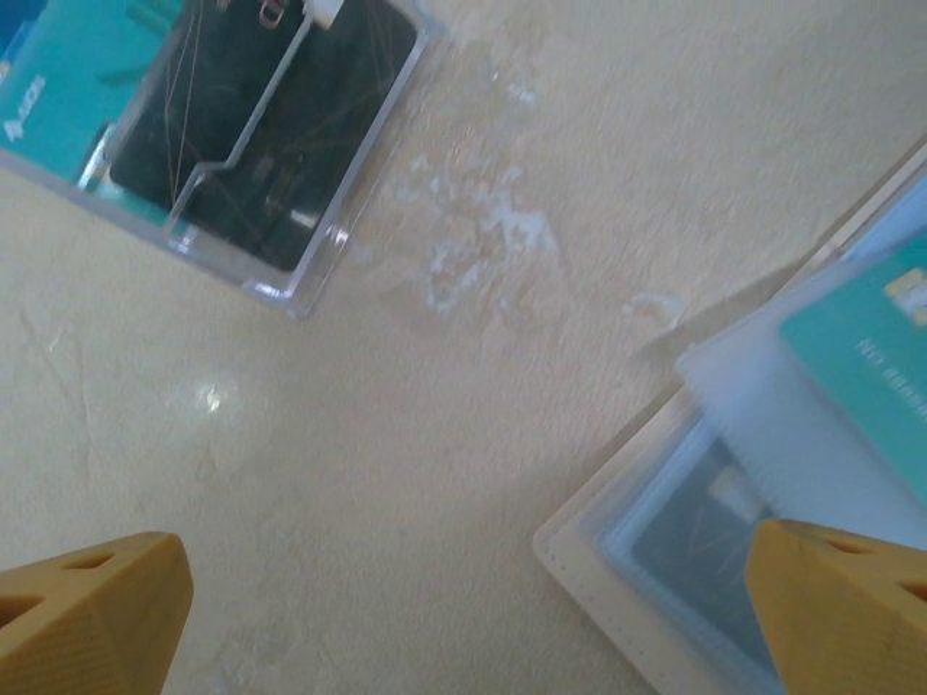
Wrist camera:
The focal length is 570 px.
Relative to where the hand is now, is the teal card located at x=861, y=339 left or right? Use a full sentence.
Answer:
With respect to the fingers, the teal card located at x=861, y=339 is located on the right.
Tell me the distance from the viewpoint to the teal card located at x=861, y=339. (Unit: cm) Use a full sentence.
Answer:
In camera coordinates, the teal card located at x=861, y=339 has a depth of 11.8 centimetres.
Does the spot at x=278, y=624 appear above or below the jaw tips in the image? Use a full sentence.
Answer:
The spot at x=278, y=624 appears below the jaw tips in the image.
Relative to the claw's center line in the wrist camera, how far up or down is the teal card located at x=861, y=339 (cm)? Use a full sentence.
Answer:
Seen from the wrist camera, the teal card located at x=861, y=339 sits off the gripper axis vertically, at 2.1 centimetres up.
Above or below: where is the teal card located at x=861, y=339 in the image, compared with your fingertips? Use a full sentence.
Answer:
The teal card located at x=861, y=339 appears above the fingertips in the image.
